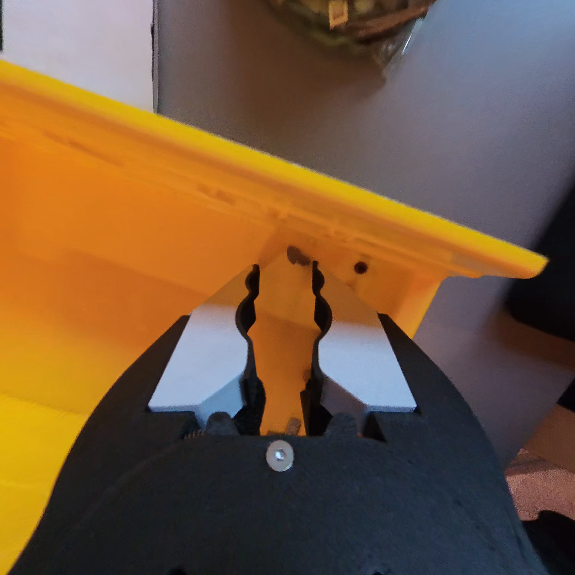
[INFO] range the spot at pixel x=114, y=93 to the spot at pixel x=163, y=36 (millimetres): 41
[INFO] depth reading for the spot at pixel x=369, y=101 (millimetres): 135
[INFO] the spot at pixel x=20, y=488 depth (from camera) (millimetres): 144
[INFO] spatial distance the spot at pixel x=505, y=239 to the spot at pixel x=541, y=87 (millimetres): 81
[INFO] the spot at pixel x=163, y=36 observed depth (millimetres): 128
